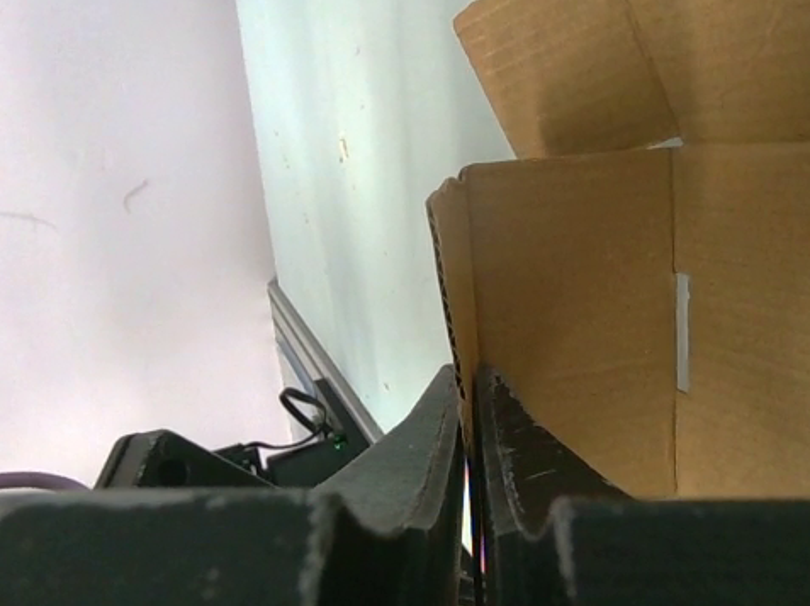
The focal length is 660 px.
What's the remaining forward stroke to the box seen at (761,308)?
0.7 centimeters
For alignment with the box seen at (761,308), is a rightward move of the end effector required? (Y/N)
Y
